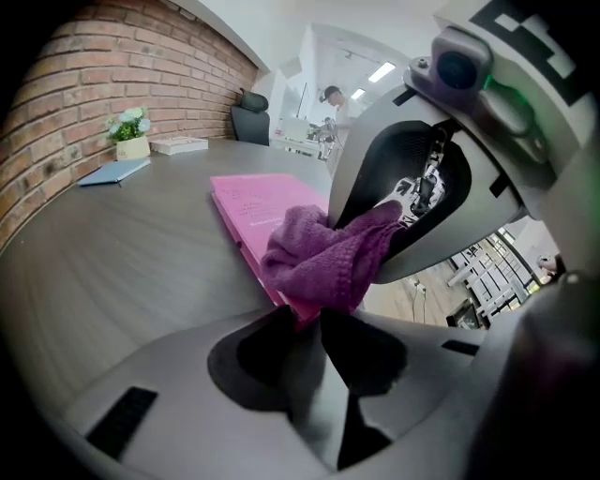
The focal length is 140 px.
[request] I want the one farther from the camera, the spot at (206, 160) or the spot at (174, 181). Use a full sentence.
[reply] Measured from the camera, the farther of the spot at (206, 160) and the spot at (174, 181) is the spot at (206, 160).
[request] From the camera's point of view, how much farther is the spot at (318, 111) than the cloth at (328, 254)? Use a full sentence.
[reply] The additional distance from the camera to the spot at (318, 111), beyond the cloth at (328, 254), is 236.9 centimetres.
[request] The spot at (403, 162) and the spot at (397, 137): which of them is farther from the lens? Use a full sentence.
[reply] Checking the spot at (403, 162) against the spot at (397, 137), the farther from the camera turns out to be the spot at (403, 162).
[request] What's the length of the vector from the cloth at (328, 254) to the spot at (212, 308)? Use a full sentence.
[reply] In the real scene, the cloth at (328, 254) and the spot at (212, 308) are separated by 10.0 centimetres, point to point.
